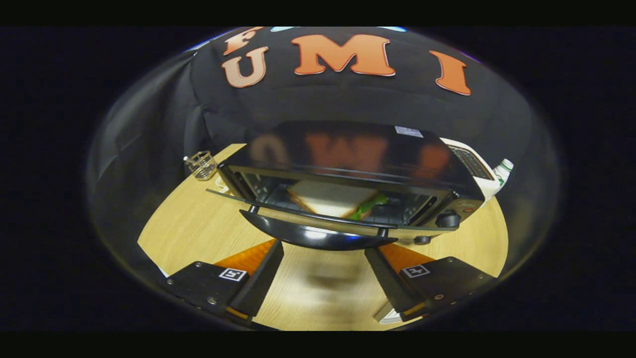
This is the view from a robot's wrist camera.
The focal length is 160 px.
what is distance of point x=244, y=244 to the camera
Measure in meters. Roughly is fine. Maybe 0.31 metres.
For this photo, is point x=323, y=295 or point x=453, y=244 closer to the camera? Point x=323, y=295 is closer.
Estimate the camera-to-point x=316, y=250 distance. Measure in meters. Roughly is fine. Somewhere near 0.29 metres.
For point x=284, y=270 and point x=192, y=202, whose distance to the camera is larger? Point x=192, y=202 is further.
